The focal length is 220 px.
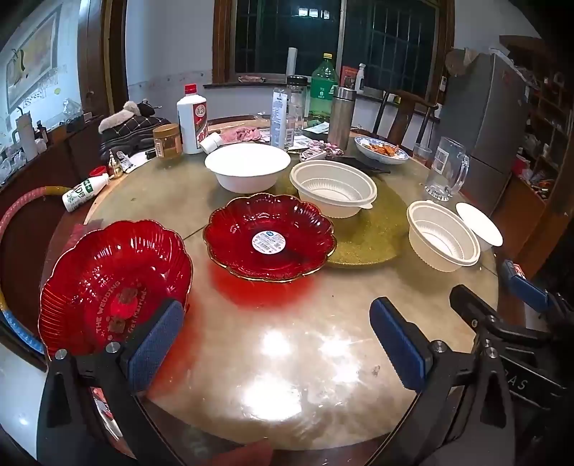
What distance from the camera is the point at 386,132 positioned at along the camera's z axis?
138.4 cm

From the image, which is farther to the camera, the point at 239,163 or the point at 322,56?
the point at 322,56

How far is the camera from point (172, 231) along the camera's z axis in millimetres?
232

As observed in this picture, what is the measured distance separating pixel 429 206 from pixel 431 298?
0.164 m

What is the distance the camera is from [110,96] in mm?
1041

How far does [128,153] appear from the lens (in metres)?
0.545

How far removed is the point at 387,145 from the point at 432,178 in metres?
0.257

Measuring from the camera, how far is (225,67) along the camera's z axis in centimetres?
130.5

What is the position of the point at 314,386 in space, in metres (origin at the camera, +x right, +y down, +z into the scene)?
(0.040, 0.159, 0.191)

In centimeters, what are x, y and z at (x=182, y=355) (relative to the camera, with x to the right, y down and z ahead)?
(-10.5, 13.4, 20.4)

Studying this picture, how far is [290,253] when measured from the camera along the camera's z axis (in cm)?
28.3

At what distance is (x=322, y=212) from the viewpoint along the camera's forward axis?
32.7cm

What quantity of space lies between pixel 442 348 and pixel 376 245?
10.96 inches

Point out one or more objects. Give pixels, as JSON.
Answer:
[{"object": "small white bottle", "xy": [84, 190]}]

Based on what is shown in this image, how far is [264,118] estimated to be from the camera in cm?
88.6

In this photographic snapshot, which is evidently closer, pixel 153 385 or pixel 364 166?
pixel 153 385

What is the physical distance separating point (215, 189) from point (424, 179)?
62.0 centimetres

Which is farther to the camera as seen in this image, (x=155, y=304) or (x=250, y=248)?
(x=250, y=248)
